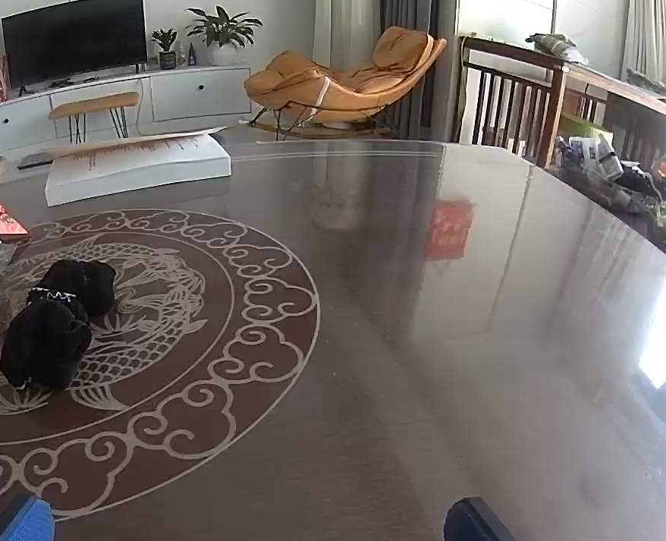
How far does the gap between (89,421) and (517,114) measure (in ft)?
7.64

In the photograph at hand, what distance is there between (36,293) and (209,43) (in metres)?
2.82

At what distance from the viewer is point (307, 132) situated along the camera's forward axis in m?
2.48

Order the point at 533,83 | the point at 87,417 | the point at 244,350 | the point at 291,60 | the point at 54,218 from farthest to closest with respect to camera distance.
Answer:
the point at 291,60 > the point at 533,83 > the point at 54,218 > the point at 244,350 > the point at 87,417

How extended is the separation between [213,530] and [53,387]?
121mm

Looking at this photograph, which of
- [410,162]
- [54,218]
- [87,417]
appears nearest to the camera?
[87,417]

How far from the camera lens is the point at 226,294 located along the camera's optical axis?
1.001ft

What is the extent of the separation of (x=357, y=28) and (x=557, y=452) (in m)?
2.82

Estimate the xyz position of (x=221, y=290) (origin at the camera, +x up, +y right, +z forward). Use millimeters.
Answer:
(-13, -74, 307)

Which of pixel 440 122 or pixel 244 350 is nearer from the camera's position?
pixel 244 350

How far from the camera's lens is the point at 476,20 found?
7.430 feet

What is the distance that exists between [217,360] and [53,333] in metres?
0.09

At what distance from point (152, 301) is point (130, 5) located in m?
2.87

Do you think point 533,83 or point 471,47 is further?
point 471,47

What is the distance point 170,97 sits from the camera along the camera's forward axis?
8.501ft

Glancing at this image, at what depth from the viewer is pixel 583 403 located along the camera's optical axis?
24.7 centimetres

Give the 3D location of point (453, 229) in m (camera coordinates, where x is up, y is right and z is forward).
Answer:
(0.041, 0.115, 0.433)

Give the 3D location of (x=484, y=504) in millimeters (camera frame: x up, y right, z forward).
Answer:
(-53, 39, 98)

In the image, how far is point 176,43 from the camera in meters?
2.60

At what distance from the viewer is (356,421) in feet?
0.72

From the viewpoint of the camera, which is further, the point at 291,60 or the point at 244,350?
the point at 291,60

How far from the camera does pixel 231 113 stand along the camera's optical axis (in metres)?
2.78

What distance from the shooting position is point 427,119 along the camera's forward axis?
2.58 m
